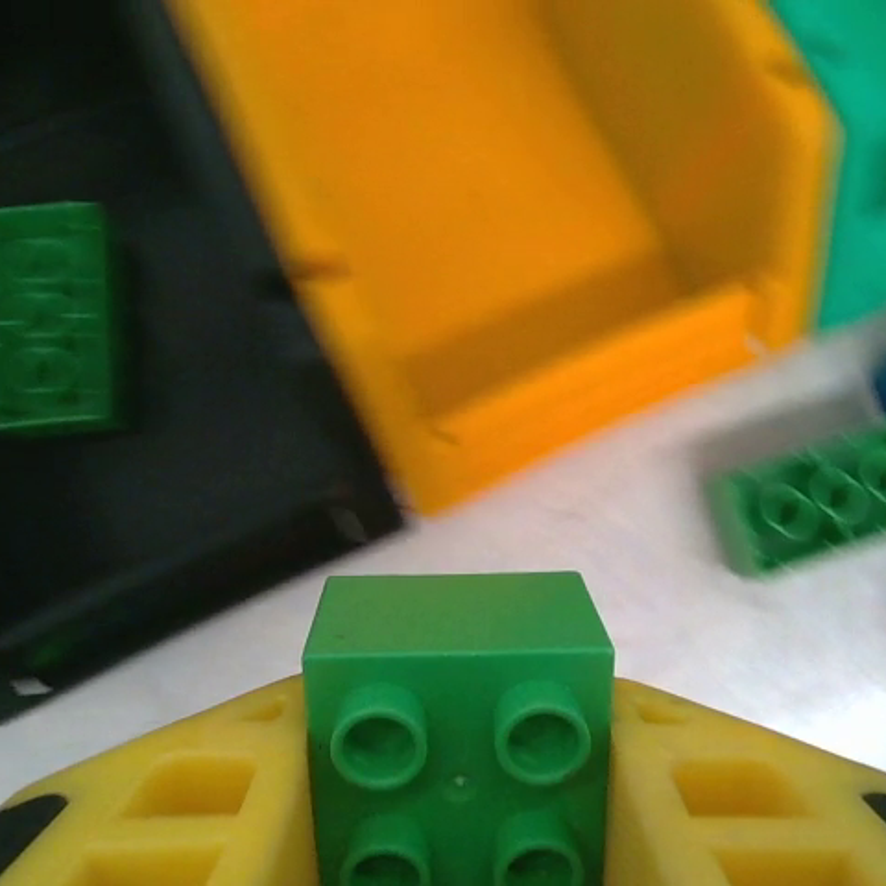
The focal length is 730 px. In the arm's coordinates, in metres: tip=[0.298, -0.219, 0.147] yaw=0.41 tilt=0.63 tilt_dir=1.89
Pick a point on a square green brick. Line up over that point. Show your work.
Square green brick: pixel (454, 711)
Going straight down, the gripper lands at: (462, 719)
Gap right in the picture ≈ -0.002 m
Gap up in the picture ≈ 0.004 m
Picture right, in the arm's axes = (cos(yaw), sin(yaw)) = (cos(0.41), sin(0.41)) = (0.917, 0.399)
Picture up, in the arm's axes = (-sin(yaw), cos(yaw)) = (-0.399, 0.917)
Move = gap right × picture right + gap up × picture up = -0.002 × (0.917, 0.399) + 0.004 × (-0.399, 0.917) = (-0.003, 0.003) m
Goal = tip + move = (0.298, -0.219) + (-0.003, 0.003) = (0.295, -0.216) m
Length of the move = √((-0.003)² + 0.003²) = 0.004 m
Lined up before moving (within 0.02 m)? 0.004 < 0.02, so yes
